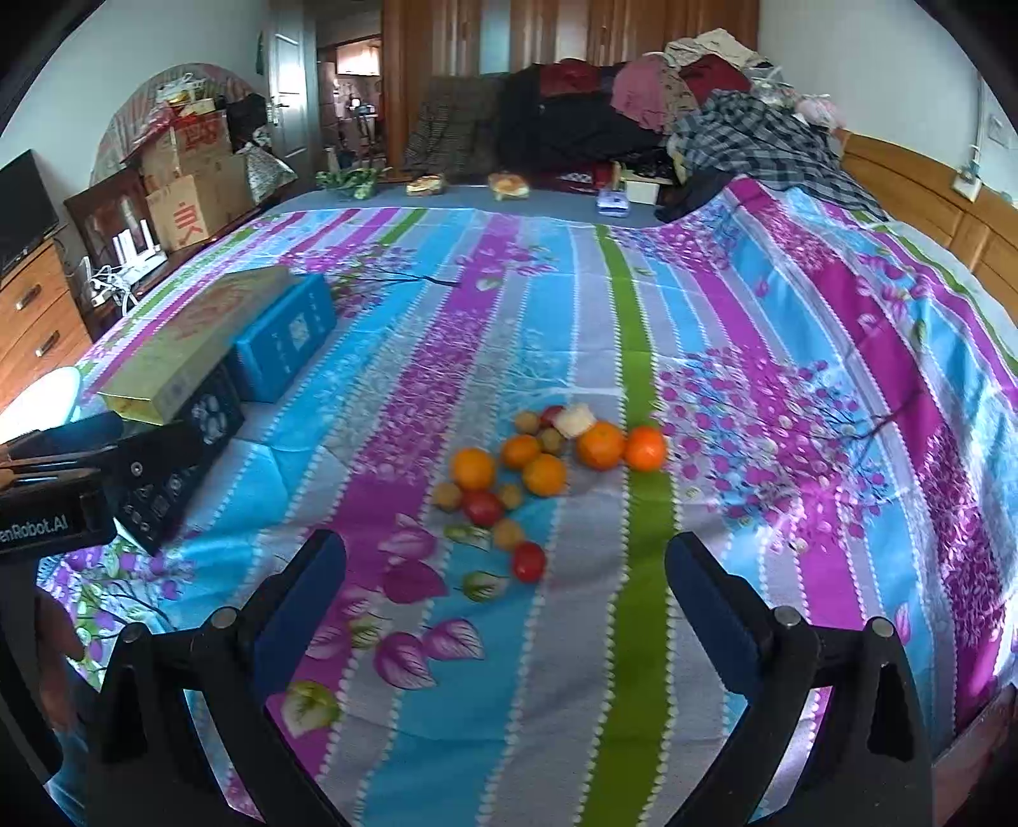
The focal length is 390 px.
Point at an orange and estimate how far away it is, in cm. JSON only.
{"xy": [602, 446], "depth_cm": 33.3}
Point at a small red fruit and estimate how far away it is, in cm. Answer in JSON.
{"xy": [528, 558], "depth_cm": 26.4}
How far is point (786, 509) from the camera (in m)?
0.286
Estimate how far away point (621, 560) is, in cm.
27.5
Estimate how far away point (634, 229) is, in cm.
85.3
